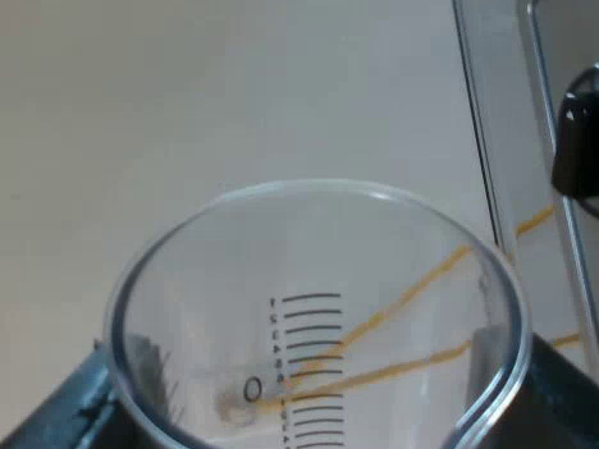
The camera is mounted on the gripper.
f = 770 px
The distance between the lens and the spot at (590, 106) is 6.8 inches.
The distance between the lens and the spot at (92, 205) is 29.7 inches.
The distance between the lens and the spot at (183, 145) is 30.9 inches.
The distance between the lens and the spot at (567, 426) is 3.4 inches.
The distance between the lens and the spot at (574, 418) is 3.4 inches.
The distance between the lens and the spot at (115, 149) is 29.8 inches.
